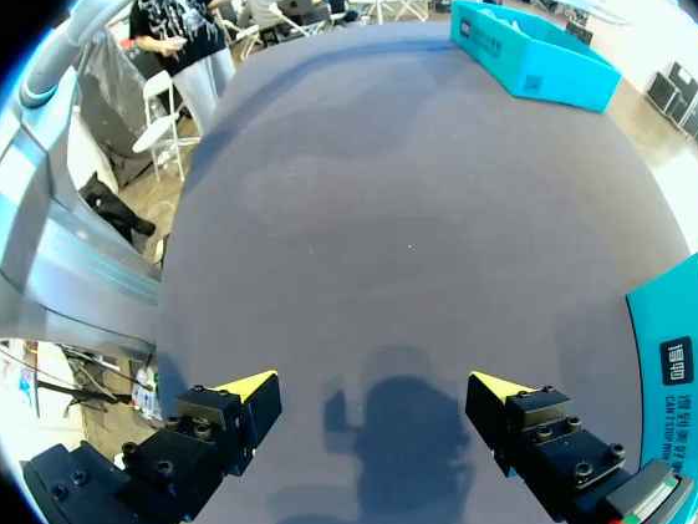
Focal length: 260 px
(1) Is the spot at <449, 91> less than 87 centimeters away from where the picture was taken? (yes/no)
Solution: Yes.
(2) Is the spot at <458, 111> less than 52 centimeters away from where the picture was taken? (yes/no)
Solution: Yes.
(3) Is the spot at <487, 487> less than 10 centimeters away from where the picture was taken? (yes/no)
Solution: No.
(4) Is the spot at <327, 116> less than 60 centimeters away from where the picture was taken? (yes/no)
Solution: Yes.
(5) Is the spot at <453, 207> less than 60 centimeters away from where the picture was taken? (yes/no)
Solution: Yes.
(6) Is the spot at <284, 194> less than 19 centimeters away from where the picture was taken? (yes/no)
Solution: No.
